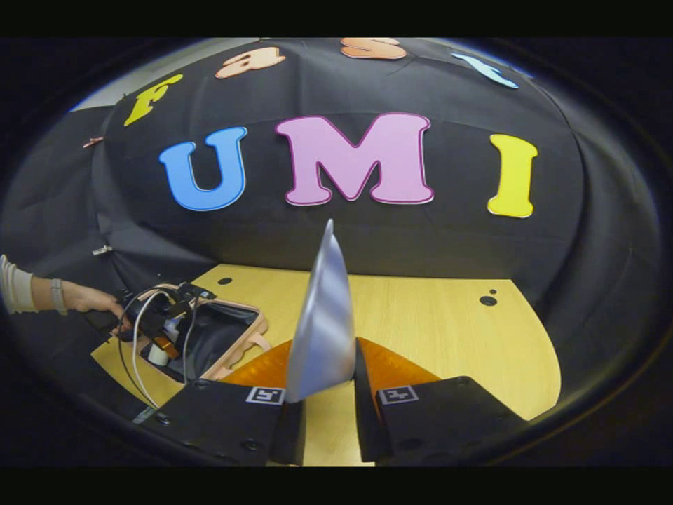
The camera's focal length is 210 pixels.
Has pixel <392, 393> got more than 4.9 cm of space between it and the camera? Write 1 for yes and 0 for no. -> 1
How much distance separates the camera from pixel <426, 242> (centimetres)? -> 57.0 cm
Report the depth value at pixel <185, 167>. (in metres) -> 0.490 m
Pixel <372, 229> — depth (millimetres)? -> 578 mm
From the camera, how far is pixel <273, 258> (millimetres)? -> 708 mm
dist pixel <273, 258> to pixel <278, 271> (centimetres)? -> 7.1 cm
